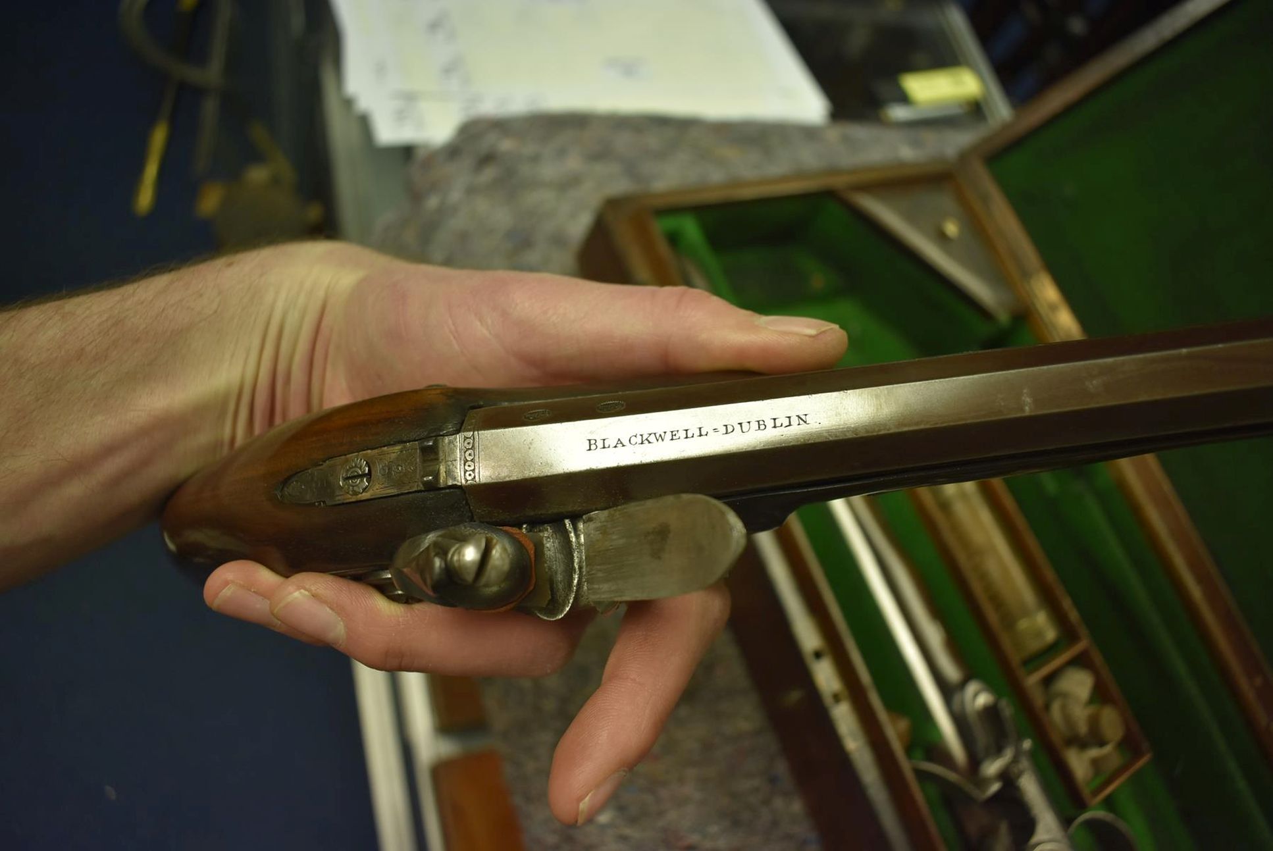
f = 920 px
Which one is closer up, the yellow label or the blackwell-dublin inscription?
The blackwell-dublin inscription.
How much further away from here is the point at (181, 234) than the point at (372, 116)?
8.6 centimetres.
distance the blackwell-dublin inscription @ (699, 432) and the yellow label @ (942, 85)
44.1 centimetres.
Work out which of the point at (424, 567) and the point at (1017, 567) is closer to the camera.
The point at (424, 567).
The point at (181, 234) is how far from the point at (372, 116)?
16.6 centimetres.
What is the direct line distance between the point at (1017, 567) and the point at (424, 567)?
23.0 centimetres.
